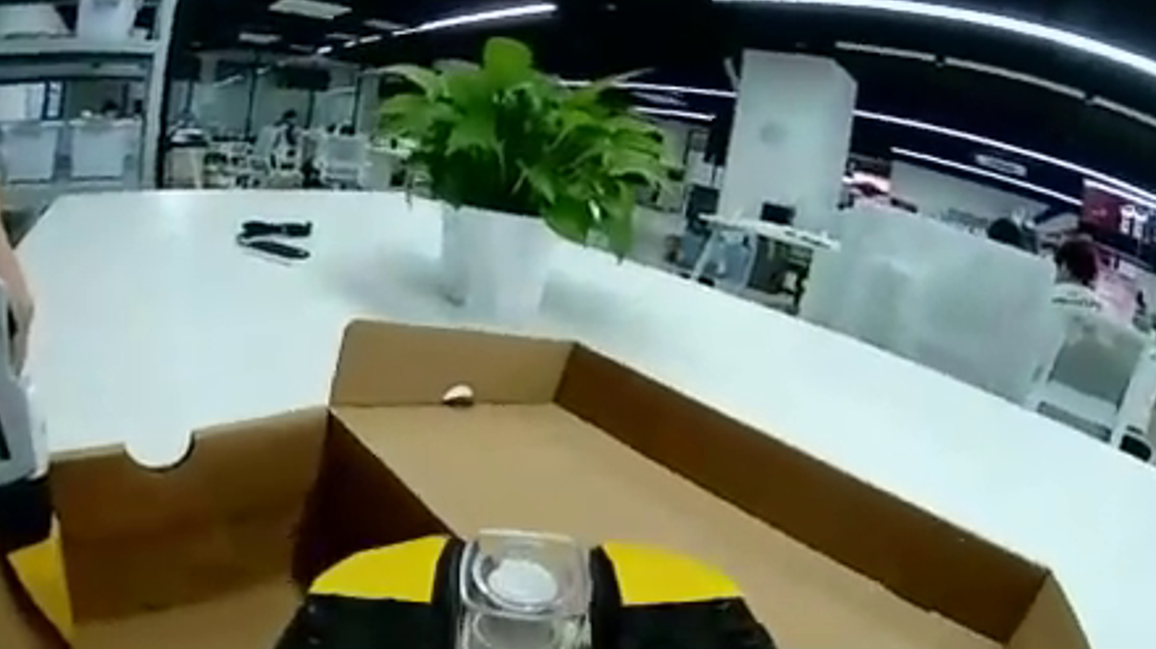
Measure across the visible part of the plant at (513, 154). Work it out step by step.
True size ~ 17.8 cm
Endpoints: (496, 212), (539, 71)
Size in the image = sqrt((539 - 496)**2 + (212 - 71)**2) = 147 px
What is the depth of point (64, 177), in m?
1.683
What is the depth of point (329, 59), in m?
5.016
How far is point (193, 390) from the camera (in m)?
0.386
